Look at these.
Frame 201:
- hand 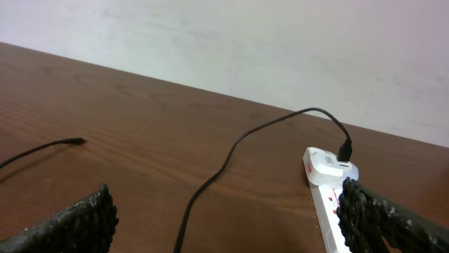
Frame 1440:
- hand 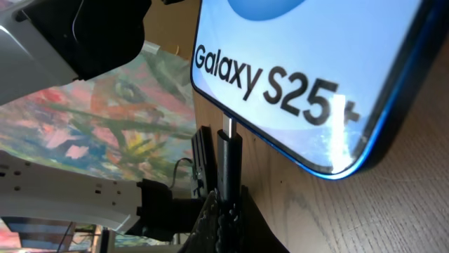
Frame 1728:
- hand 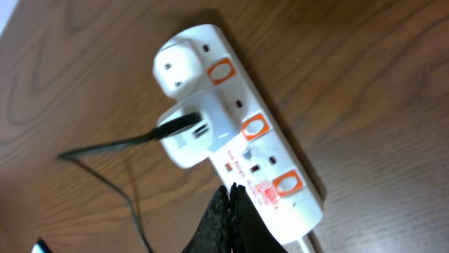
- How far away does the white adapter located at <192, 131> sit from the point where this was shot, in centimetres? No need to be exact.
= 17
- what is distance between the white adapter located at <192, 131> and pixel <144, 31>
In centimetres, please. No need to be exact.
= 14
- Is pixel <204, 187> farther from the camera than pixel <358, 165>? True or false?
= True
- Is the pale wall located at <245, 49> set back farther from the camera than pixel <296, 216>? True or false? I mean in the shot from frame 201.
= True
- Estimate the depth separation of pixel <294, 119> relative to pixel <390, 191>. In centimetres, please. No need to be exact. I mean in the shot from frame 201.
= 17
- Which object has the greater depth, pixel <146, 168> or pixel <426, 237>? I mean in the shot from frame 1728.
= pixel <146, 168>
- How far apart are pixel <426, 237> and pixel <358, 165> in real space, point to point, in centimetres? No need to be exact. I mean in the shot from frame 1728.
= 7
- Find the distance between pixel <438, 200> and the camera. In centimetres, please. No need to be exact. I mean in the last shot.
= 16
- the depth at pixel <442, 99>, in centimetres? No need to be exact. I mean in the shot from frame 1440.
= 19
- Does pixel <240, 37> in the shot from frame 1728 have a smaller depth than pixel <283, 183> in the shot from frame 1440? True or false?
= True
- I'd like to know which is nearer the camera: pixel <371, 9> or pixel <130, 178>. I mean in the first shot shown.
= pixel <130, 178>
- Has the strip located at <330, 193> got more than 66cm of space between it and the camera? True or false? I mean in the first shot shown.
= False
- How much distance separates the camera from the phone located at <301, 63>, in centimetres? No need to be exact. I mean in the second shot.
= 4
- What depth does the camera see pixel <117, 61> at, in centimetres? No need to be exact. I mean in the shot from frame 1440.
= 17
